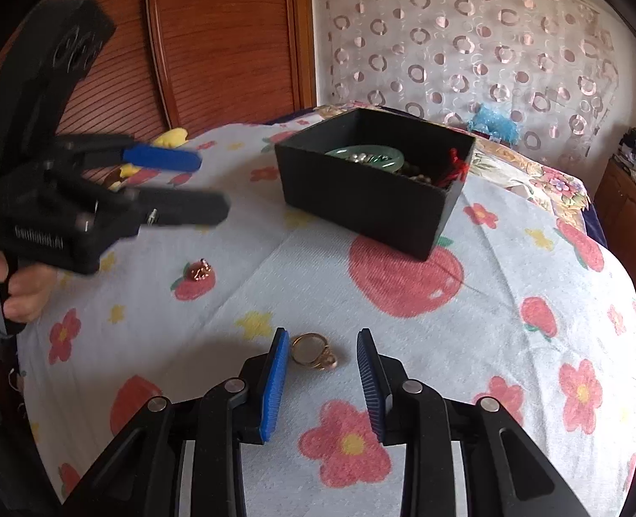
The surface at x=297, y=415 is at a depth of one hundred seven millimetres.
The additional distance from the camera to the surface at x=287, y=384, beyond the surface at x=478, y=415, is sixty millimetres.
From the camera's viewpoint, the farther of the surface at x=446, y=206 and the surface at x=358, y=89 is the surface at x=358, y=89.
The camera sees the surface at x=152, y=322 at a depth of one hundred forty-five millimetres.
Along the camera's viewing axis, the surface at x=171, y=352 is one hundred thirty-one millimetres out.
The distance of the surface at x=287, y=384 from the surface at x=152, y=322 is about one hundred two millimetres.
